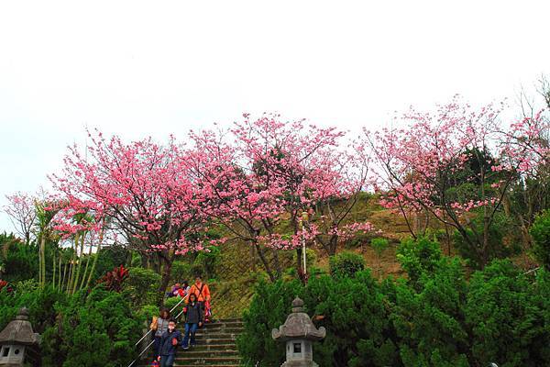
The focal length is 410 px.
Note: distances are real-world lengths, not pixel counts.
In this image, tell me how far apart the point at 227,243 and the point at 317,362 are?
18338mm

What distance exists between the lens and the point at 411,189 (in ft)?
46.1

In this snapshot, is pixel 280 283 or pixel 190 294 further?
pixel 190 294

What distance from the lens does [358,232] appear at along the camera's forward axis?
2133 centimetres

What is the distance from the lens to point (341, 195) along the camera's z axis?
1725 cm

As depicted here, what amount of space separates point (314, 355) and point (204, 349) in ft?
16.5

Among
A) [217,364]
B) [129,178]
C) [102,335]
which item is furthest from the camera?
[129,178]

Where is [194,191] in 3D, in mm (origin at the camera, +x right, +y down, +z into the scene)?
(-2740, 266, 14164)

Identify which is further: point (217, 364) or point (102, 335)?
point (217, 364)

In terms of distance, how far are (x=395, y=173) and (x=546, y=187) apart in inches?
200

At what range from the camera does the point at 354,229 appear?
1767cm

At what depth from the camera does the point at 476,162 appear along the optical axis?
2358cm

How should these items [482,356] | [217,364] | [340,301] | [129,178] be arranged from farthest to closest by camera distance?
[129,178]
[217,364]
[340,301]
[482,356]

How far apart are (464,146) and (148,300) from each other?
12567 mm

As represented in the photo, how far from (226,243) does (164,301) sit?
1032 centimetres

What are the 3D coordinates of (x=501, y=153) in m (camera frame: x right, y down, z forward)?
(7.39, -0.97, 13.50)

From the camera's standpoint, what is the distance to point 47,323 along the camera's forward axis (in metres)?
8.91

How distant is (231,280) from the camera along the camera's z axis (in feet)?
70.0

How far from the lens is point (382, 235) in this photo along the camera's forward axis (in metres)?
20.9

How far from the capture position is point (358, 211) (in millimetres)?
25031

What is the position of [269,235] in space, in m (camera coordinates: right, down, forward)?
(-0.18, 1.56, 12.52)

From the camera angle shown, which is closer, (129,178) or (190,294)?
(190,294)

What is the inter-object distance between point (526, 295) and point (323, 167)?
37.1 feet
